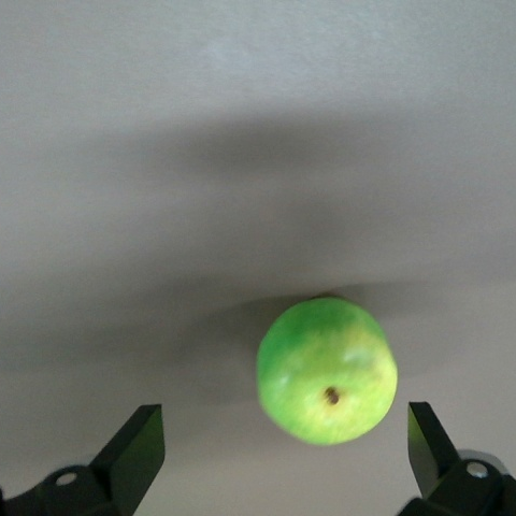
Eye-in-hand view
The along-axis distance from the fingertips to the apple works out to 58 mm.
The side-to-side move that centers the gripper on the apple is 18 mm right.
